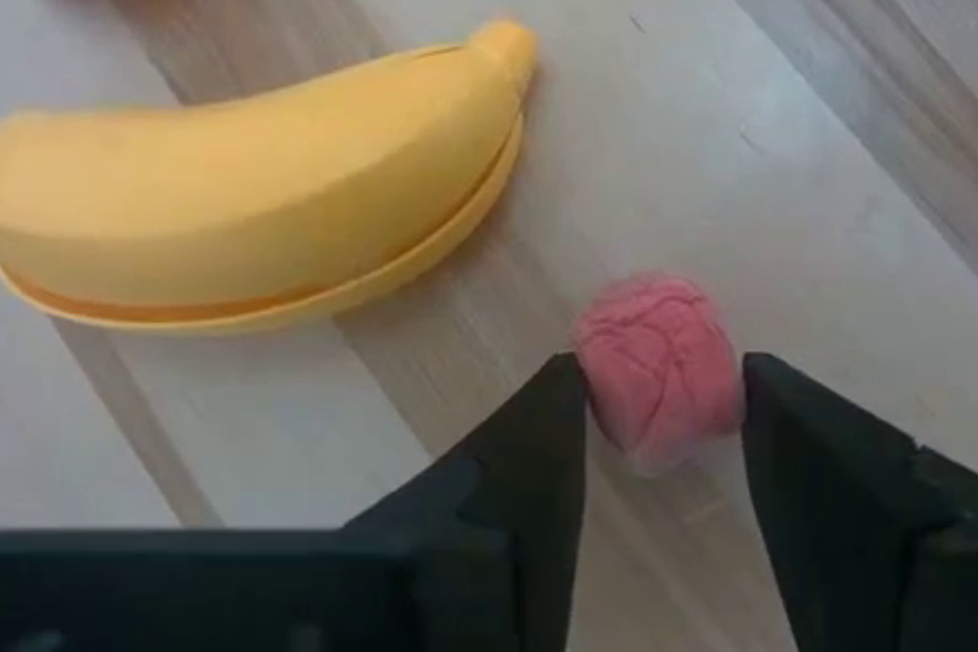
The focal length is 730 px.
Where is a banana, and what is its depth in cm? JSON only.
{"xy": [250, 185], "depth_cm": 9.8}
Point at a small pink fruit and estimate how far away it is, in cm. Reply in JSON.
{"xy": [656, 363], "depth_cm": 10.0}
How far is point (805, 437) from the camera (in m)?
0.079
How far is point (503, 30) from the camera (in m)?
0.122
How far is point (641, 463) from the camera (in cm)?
10.1
